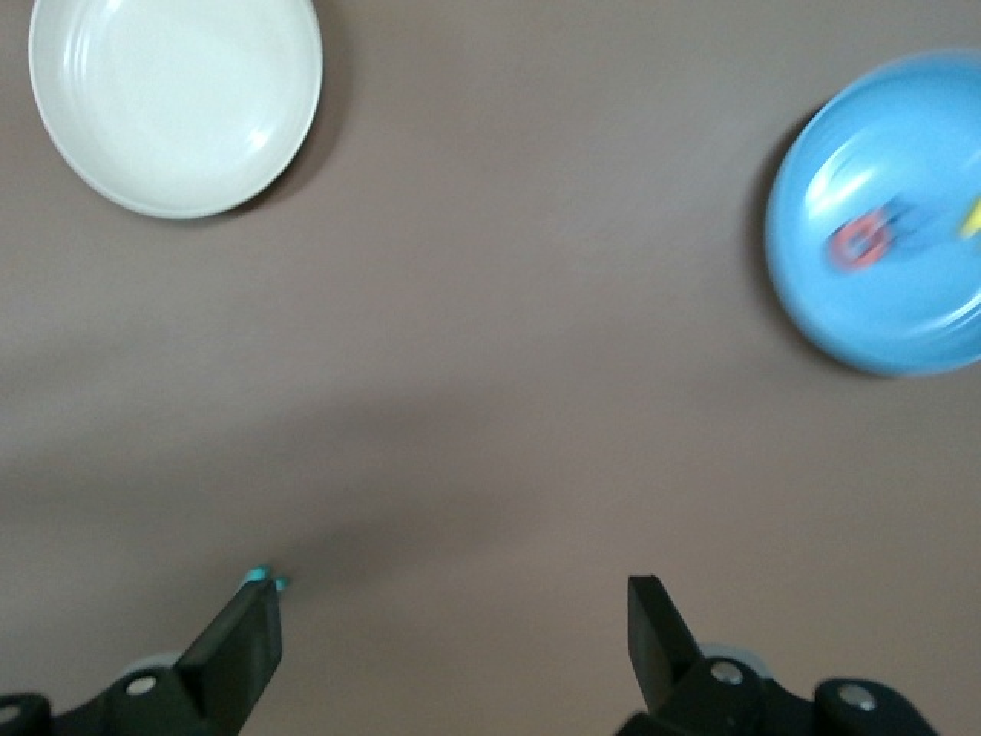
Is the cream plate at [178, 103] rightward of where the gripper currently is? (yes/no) No
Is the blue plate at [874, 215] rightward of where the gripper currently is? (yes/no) Yes
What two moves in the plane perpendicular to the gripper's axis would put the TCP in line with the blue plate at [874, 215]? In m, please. Right by 0.270 m and up by 0.136 m
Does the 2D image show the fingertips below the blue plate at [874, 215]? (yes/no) Yes
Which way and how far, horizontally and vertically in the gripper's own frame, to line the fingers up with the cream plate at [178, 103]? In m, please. Left by 0.209 m and up by 0.218 m
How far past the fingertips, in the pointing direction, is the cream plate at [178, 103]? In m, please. About 0.279 m
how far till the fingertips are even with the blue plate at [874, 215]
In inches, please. About 9.7 in
